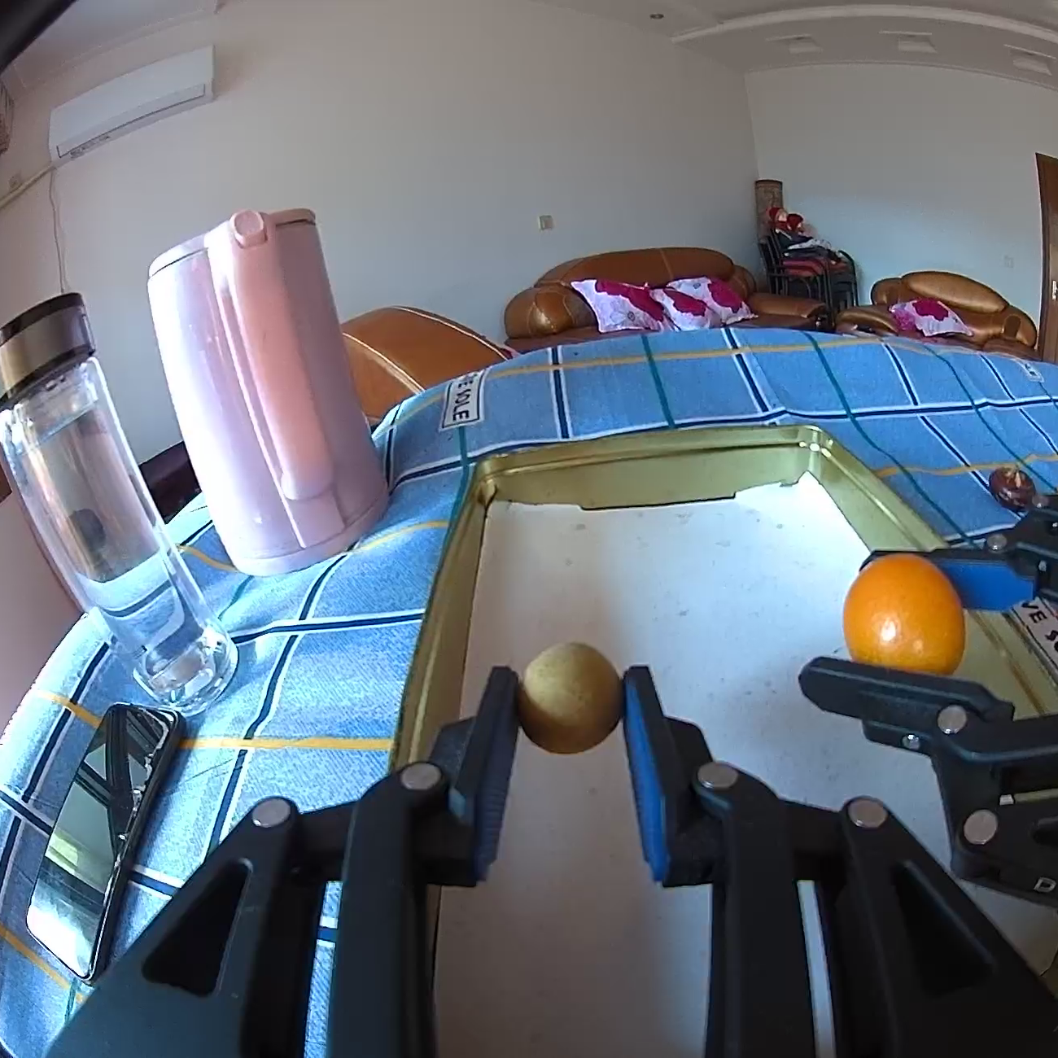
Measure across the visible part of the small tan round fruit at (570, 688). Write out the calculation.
Real span ≈ 2.6 cm
Edge pixels: (570, 642), (570, 754)
Span in the image = 754 − 642 = 112 px
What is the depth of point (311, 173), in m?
1.526
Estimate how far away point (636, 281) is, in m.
2.577
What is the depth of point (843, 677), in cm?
10.9
